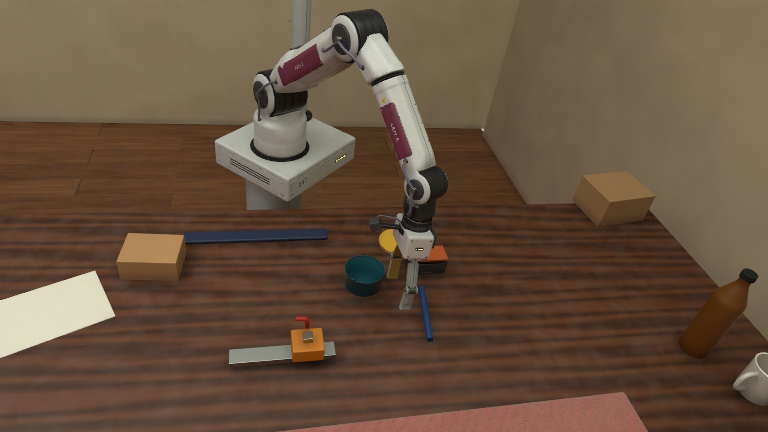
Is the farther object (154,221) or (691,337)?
(154,221)

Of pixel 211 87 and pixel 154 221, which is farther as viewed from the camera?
pixel 211 87

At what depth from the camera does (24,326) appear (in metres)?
1.125

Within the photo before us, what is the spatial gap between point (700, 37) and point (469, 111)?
1.797 metres

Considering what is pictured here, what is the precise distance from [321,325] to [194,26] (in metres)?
2.246

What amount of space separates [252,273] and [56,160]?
204.5 centimetres

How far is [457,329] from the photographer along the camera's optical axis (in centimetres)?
127.6

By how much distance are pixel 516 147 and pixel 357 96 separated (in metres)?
1.012

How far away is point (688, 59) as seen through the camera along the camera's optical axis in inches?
74.40

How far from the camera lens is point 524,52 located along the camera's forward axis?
118.90 inches

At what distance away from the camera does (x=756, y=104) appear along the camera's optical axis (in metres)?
1.639

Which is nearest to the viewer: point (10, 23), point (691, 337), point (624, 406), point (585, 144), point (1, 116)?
point (624, 406)

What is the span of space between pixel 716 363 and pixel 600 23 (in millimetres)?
1607

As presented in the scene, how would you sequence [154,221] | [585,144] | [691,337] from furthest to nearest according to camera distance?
[585,144] > [154,221] > [691,337]

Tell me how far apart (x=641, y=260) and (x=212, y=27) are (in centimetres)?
242.1

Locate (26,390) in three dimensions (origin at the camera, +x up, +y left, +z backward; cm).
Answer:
(-33.0, 67.7, -102.0)

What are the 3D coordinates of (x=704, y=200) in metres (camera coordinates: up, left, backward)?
(0.053, -1.092, -1.837)

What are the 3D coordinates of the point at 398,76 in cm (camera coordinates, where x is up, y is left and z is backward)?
(27.5, -2.9, -106.4)

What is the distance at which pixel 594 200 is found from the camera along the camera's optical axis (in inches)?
65.74

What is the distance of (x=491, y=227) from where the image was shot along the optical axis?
159.9 cm

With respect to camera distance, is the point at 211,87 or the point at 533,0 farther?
the point at 211,87

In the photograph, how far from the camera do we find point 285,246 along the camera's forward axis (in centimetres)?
142.0

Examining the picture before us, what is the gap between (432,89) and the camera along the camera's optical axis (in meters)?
3.398
